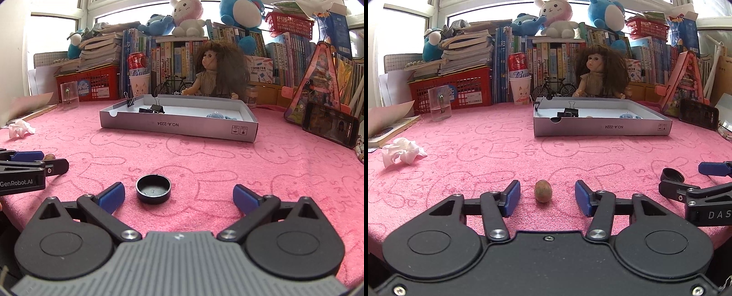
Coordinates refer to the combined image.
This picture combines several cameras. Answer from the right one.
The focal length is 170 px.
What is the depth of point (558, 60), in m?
0.61
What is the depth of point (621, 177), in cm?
19.0
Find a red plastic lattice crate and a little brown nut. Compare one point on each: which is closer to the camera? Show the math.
Red plastic lattice crate: at (459, 89), depth ~ 56.0 cm
Little brown nut: at (543, 191), depth ~ 15.1 cm
Comparison: 15.1 < 56.0
Closer to the camera: little brown nut
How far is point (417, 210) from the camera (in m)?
0.13
